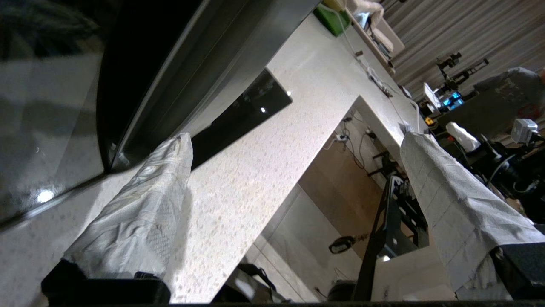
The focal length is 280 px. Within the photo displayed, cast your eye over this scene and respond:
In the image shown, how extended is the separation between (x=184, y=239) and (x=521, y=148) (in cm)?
62.7

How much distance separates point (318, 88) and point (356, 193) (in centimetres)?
164.5

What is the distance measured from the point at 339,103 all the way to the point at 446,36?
310.2 cm

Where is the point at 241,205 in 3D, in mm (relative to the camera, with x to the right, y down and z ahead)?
(-34, 50, 290)

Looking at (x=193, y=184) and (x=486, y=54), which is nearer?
(x=193, y=184)

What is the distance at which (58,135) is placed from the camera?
20.7cm

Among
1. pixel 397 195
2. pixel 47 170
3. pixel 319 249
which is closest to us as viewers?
pixel 47 170

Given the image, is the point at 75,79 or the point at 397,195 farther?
the point at 397,195

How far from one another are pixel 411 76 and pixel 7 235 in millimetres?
3692

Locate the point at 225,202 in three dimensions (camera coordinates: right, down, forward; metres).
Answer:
(-0.048, 0.045, 0.277)

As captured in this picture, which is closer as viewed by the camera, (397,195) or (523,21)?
(397,195)

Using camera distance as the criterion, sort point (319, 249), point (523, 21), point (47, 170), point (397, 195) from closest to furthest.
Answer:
point (47, 170), point (397, 195), point (319, 249), point (523, 21)

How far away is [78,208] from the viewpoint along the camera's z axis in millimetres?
191

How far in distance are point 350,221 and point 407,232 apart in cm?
128.4

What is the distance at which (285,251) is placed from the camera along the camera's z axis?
4.546ft

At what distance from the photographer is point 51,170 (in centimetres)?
19.4

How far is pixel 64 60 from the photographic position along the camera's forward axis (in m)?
0.23

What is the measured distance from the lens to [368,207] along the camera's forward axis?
84.05 inches

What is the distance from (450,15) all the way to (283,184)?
11.283ft

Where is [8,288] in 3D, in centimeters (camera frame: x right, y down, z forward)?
(-14.3, 7.1, 14.8)

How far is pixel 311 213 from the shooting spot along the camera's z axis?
165.4 centimetres

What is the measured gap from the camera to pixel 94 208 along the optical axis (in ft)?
0.64

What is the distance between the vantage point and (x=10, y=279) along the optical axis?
0.15m
